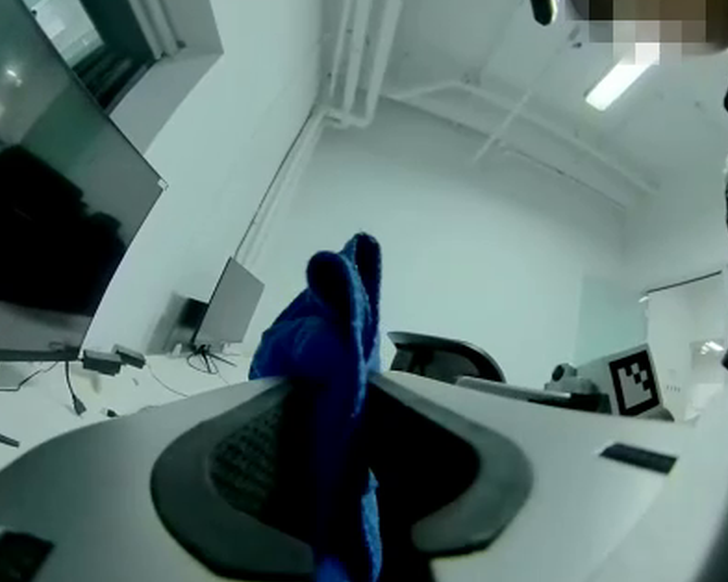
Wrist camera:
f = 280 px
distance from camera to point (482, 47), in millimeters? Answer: 1686 mm
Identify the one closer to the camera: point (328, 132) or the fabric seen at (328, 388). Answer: the fabric seen at (328, 388)
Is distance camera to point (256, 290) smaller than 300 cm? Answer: yes
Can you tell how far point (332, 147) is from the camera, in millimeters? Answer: 2168 mm
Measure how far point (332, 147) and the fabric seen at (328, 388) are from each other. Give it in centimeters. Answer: 243.7 cm
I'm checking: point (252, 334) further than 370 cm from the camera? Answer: no
